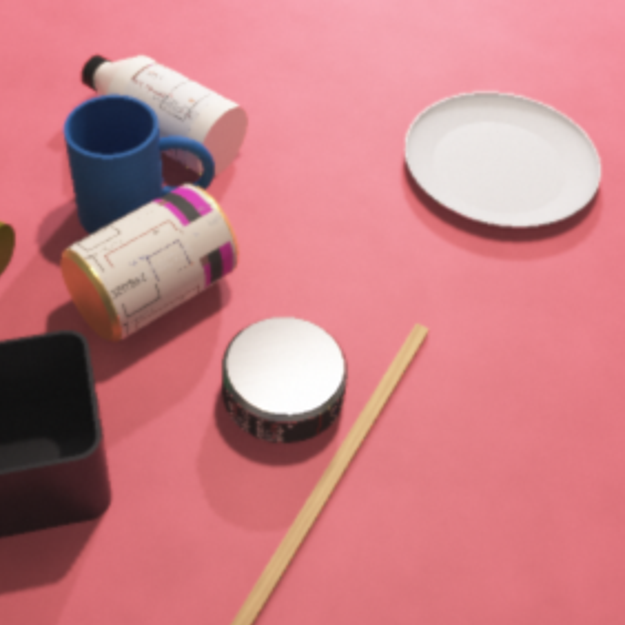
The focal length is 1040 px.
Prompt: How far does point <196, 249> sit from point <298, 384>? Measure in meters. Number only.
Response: 0.120

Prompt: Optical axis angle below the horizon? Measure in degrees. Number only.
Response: 52

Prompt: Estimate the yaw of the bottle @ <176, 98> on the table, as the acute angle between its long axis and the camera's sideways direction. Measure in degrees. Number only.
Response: 36

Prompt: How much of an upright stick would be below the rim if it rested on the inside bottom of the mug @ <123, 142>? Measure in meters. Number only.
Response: 0.088

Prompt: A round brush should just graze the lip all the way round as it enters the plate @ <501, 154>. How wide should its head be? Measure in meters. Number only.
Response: 0.157

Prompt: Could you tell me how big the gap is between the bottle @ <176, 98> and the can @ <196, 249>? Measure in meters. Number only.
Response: 0.048

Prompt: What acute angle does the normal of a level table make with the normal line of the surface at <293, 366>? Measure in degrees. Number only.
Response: 0

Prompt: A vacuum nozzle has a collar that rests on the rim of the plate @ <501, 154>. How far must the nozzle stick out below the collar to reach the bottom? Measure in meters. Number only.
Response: 0.013

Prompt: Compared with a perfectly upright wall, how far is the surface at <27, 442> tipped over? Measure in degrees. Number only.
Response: 90

